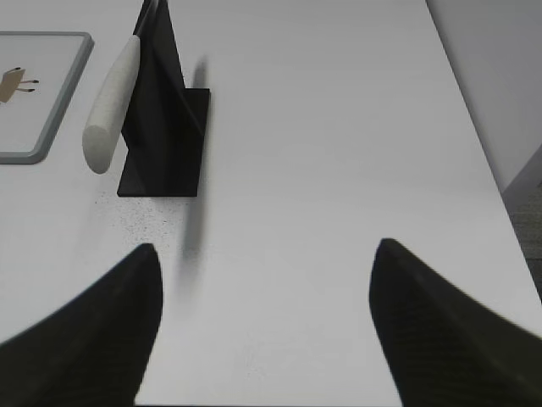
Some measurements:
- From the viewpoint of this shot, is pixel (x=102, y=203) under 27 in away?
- yes
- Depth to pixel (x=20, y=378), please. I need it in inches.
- about 2.4 in
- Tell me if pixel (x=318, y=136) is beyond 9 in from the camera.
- yes
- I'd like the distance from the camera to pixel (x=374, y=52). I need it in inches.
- about 21.6 in
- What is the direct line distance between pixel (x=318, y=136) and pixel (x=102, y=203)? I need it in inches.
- about 9.3 in
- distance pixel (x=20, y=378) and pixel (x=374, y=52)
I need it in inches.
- about 21.9 in
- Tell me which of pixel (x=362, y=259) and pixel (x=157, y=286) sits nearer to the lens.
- pixel (x=157, y=286)
